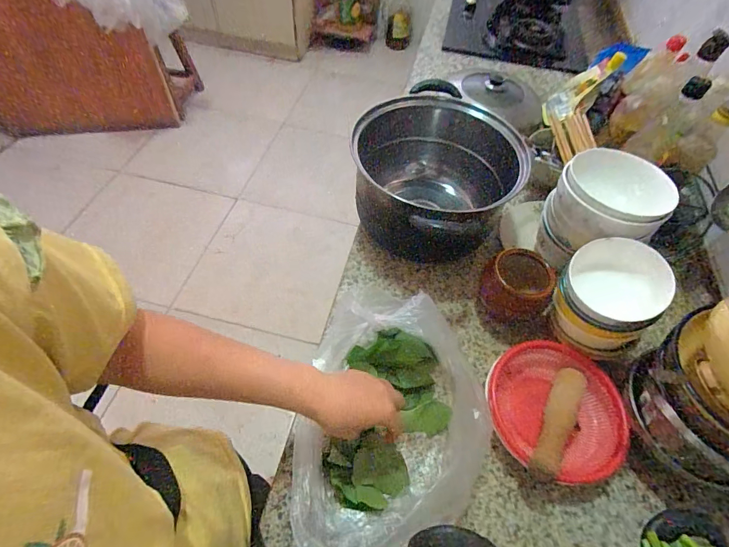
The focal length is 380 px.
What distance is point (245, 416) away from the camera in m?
1.25

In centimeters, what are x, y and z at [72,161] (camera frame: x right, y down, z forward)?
(-152.9, -58.7, 198.0)

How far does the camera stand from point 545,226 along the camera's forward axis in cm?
64.7

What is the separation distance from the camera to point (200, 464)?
411 mm

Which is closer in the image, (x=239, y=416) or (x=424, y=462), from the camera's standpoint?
(x=424, y=462)

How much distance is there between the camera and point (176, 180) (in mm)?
2153

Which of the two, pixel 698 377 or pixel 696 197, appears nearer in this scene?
pixel 698 377

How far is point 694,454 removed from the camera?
0.44m

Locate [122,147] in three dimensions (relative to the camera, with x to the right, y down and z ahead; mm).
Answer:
(-1326, -689, 2074)

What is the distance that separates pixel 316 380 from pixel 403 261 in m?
0.34

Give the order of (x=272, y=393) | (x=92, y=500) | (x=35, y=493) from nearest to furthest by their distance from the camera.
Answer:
(x=35, y=493)
(x=92, y=500)
(x=272, y=393)

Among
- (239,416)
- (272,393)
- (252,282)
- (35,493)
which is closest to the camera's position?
(35,493)

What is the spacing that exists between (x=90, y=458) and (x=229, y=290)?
5.402 feet

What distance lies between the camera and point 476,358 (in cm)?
58.3

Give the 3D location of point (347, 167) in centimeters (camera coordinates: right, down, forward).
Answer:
(-10.0, -61.0, 217.4)

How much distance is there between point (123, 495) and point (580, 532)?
51.1 centimetres

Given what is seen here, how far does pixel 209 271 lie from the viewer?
70.03 inches

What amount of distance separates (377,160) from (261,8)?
74.0cm

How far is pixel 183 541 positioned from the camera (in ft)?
1.07

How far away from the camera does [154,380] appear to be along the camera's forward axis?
0.34 meters

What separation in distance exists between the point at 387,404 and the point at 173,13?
117.4 centimetres

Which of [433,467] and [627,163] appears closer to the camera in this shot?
[433,467]

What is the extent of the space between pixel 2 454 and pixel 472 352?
536 millimetres
